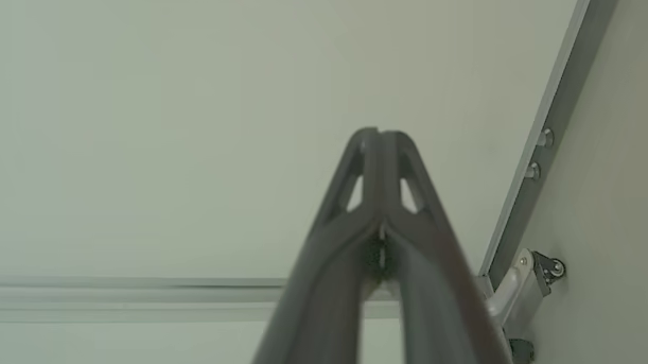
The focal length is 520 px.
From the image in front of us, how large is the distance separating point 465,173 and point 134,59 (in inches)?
25.17

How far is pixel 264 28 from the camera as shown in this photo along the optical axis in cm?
81.4

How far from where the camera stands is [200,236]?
1.116 meters

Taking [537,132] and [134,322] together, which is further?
[134,322]

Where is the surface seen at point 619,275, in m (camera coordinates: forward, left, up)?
(0.817, -0.485, -0.153)

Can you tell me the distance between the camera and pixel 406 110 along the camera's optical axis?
91.8cm

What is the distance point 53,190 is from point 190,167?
27.3 cm

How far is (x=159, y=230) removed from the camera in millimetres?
1104

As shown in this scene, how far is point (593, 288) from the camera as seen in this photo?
0.892 metres

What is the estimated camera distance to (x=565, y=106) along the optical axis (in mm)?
977

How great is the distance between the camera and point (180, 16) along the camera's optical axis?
799 mm

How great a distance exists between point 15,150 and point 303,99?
53.1 cm

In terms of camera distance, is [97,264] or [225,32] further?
[97,264]

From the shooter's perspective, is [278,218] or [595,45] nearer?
[595,45]

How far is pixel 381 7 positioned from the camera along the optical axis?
2.597ft

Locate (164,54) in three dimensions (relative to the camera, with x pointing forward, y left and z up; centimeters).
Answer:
(84.2, 25.4, 20.7)

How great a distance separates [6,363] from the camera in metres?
1.067

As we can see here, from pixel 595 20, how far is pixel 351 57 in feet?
1.421

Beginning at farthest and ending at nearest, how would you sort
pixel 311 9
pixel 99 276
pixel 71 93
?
pixel 99 276, pixel 71 93, pixel 311 9

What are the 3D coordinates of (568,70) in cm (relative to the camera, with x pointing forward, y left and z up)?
(96.1, -48.0, 21.8)

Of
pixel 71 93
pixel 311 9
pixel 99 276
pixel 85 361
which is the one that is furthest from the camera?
pixel 99 276

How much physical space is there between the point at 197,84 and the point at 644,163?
726 millimetres

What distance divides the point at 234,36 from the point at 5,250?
718 millimetres
